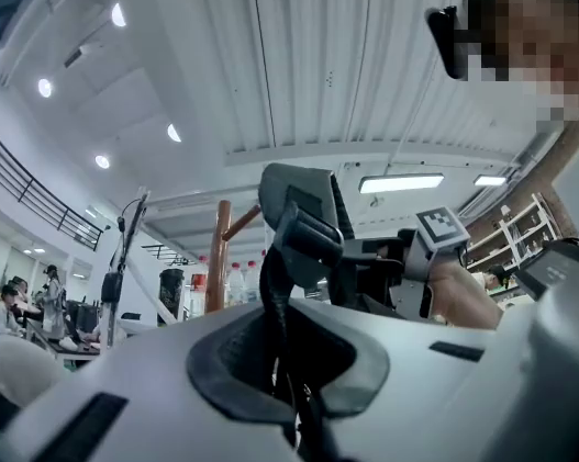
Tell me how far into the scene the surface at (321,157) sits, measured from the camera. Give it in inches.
55.7 in from the camera.

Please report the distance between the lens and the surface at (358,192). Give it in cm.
Somewhere near 226.9 cm.

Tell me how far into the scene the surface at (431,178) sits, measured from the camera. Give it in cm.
It's 156.2 cm away.

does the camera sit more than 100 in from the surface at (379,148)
no

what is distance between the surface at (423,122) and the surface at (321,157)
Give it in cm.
Around 123.4 cm.

